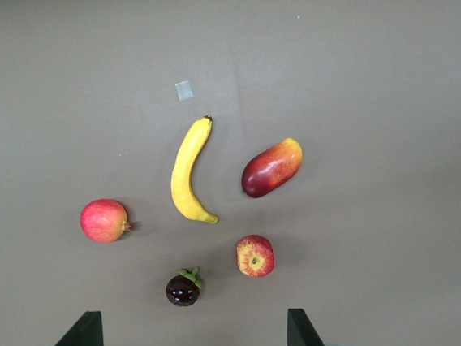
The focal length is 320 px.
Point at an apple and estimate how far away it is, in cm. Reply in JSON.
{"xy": [255, 257], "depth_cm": 52.8}
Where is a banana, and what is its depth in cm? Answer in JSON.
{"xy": [187, 172], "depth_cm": 54.2}
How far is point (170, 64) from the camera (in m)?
0.55
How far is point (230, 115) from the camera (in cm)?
55.8
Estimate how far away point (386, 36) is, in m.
0.53
